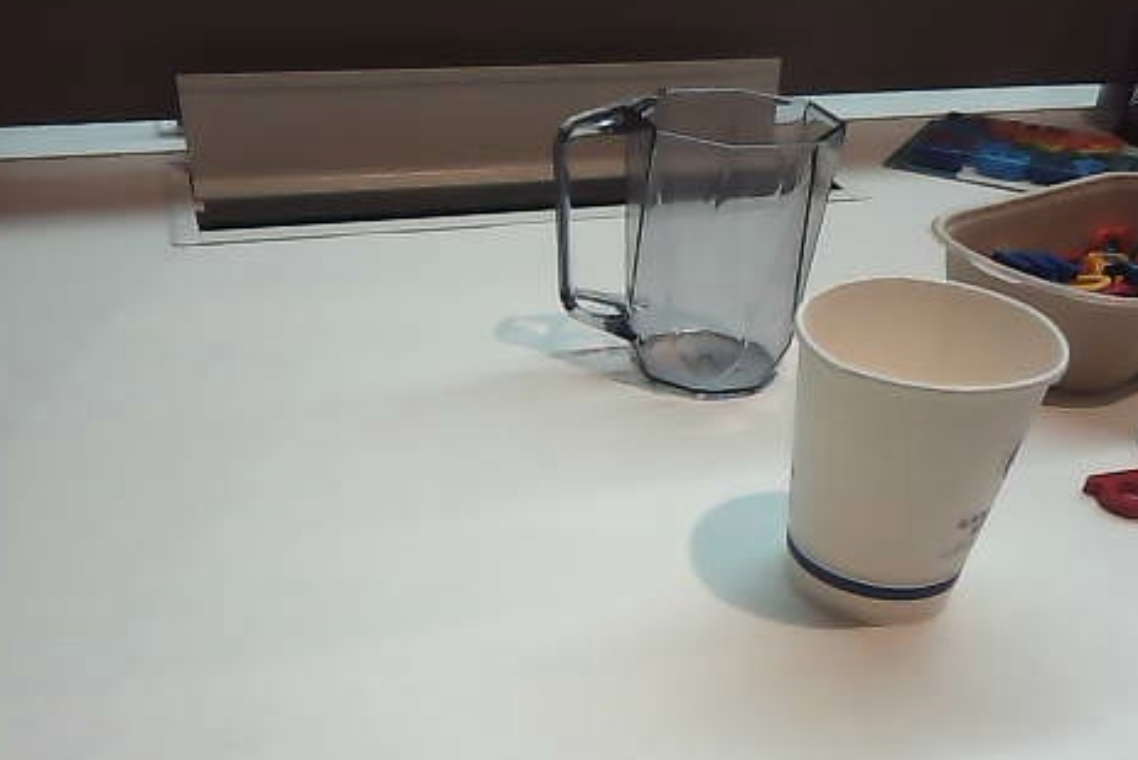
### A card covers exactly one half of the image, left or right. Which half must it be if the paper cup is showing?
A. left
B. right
A

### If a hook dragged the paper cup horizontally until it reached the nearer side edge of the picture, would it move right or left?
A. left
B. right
B

